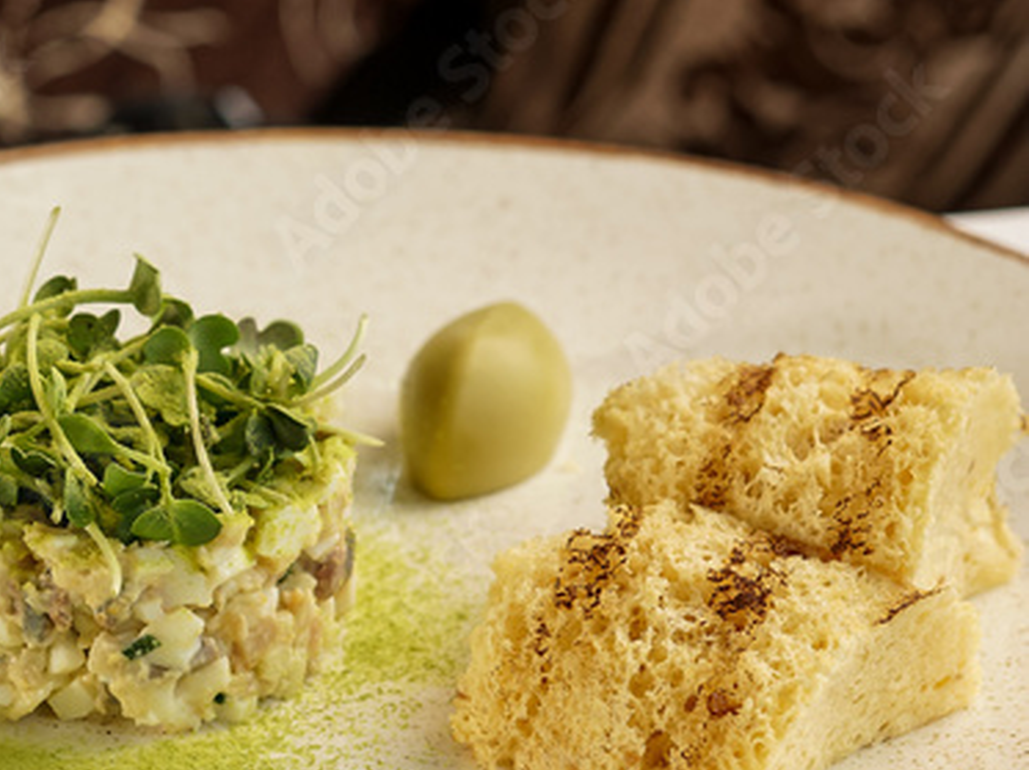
### Before I do anything, I need to know how wide the green olive at x=484, y=404 is. Measure in cm. Just the number.
2.8

### the toasted bread slice at x=696, y=672 vs the green olive at x=484, y=404, which is further away
green olive

